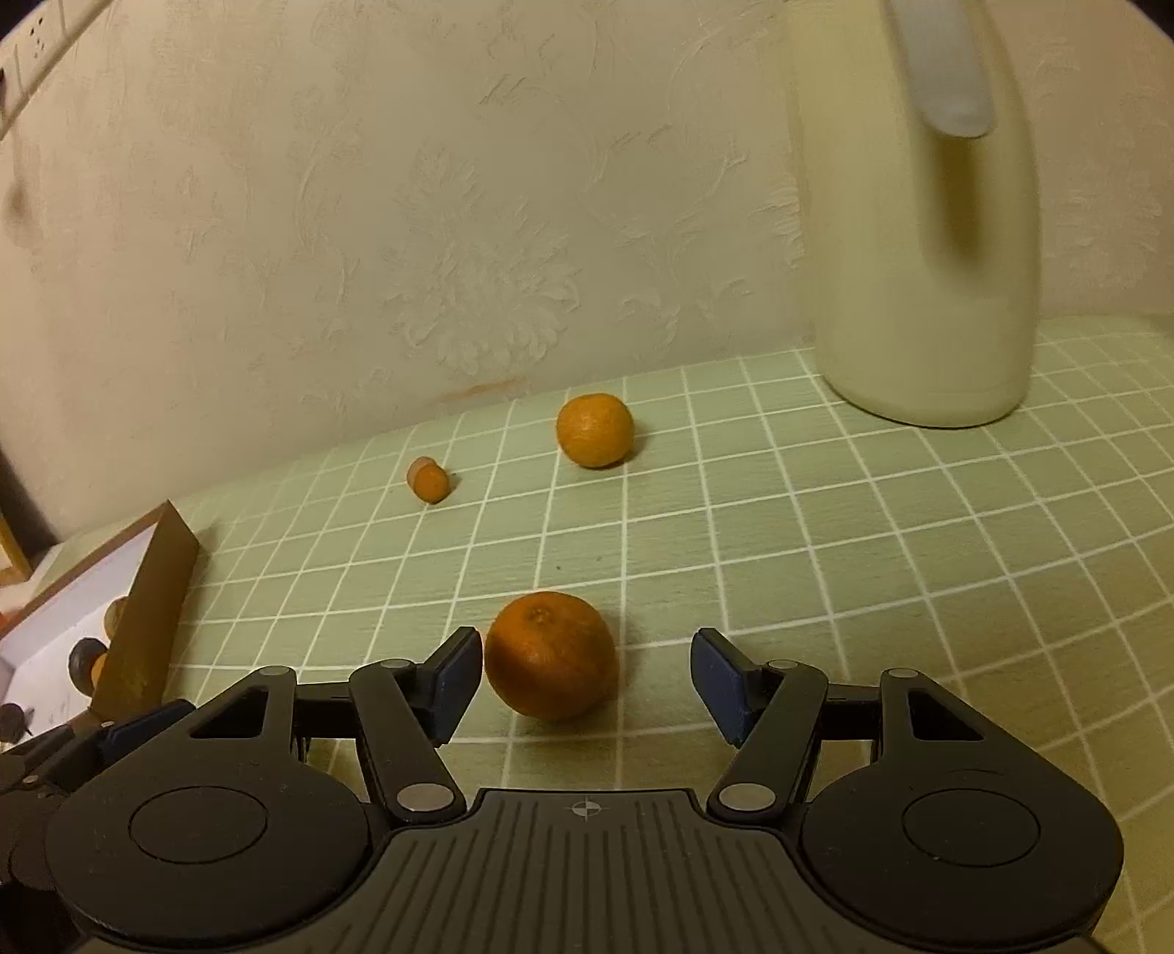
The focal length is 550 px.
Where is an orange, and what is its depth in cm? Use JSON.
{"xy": [552, 664], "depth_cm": 15.8}
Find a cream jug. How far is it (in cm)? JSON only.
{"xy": [919, 190], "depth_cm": 16.3}
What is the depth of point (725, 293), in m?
0.334
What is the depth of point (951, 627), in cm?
15.6
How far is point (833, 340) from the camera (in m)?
0.255
